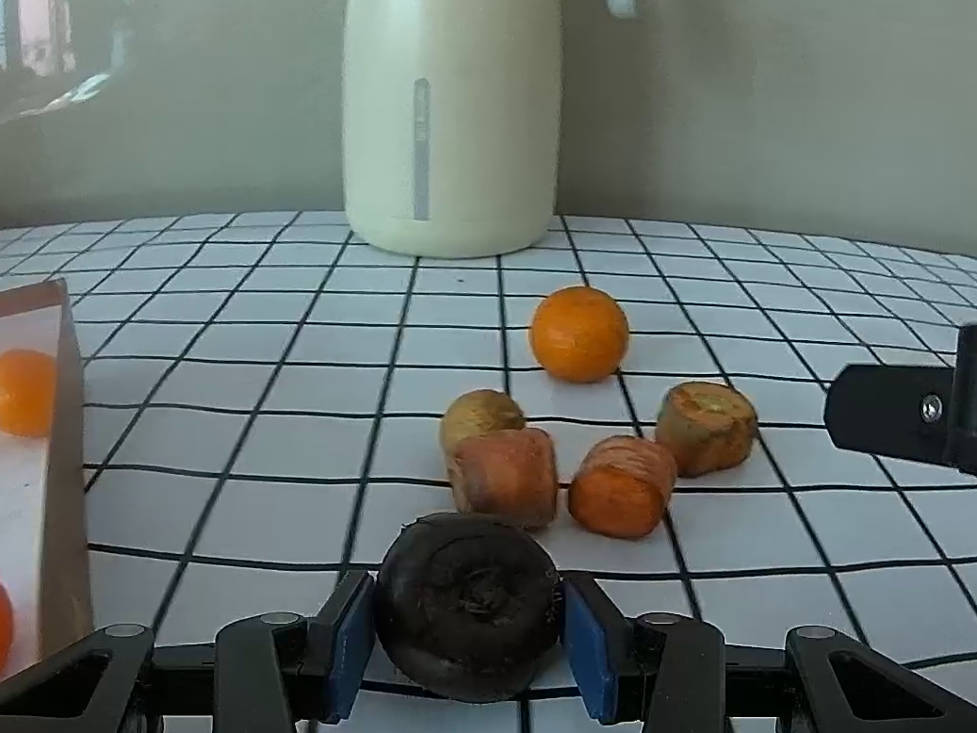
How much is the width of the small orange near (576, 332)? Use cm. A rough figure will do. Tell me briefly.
For the small orange near (576, 332), the width is 4 cm.
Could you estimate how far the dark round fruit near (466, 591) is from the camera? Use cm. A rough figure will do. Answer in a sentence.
Measured from the camera, the dark round fruit near (466, 591) is 13 cm away.
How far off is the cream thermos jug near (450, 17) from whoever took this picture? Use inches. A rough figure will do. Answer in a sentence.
From the lens, the cream thermos jug near (450, 17) is about 13 in away.
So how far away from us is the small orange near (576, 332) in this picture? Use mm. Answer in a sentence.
In this image, the depth of the small orange near (576, 332) is roughly 263 mm.
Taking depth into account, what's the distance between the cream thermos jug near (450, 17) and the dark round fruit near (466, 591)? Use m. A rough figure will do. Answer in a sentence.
The distance from the cream thermos jug near (450, 17) to the dark round fruit near (466, 591) is 0.31 m.
